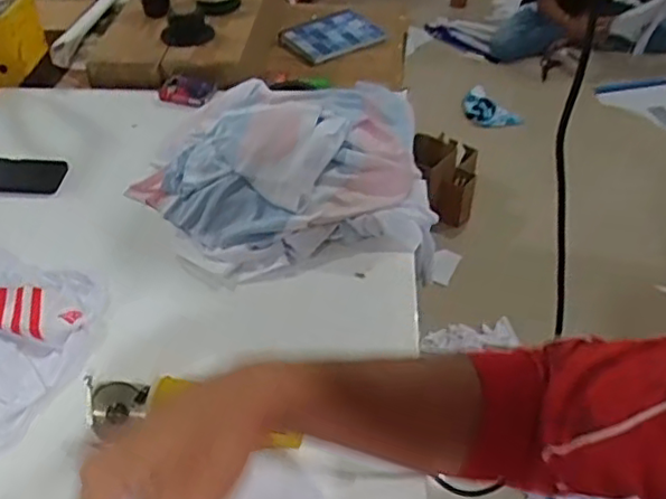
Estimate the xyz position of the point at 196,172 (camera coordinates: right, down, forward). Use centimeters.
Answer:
(-20.8, -11.6, 103.9)

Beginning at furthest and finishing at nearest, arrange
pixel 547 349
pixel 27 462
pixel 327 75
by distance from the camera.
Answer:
pixel 327 75 → pixel 27 462 → pixel 547 349

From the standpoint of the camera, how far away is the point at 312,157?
1.00 metres

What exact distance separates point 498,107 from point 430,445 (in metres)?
2.29

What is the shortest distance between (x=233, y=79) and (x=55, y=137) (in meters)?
0.34

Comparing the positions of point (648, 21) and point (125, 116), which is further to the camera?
point (648, 21)

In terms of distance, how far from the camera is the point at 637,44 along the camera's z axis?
2461 mm

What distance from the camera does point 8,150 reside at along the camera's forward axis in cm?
114.6

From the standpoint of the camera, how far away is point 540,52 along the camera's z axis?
2.68 m

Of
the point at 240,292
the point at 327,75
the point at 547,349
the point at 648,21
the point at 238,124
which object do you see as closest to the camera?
the point at 547,349

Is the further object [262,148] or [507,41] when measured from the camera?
[507,41]

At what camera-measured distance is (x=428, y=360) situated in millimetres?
440

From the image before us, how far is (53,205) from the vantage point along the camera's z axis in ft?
3.46

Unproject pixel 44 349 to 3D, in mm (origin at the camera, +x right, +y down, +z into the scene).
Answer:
(-361, 125, 835)

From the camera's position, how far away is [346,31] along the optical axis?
5.381ft

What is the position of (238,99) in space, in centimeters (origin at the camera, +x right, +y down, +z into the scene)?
(-16.5, -26.2, 120.5)

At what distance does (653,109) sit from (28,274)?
2.36 m

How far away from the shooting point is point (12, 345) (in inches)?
33.10

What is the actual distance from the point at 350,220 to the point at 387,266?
83 mm

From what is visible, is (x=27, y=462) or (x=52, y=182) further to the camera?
(x=52, y=182)

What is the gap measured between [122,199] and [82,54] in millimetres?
665

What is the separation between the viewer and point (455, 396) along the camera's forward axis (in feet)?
1.44

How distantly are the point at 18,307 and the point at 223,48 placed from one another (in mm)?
756
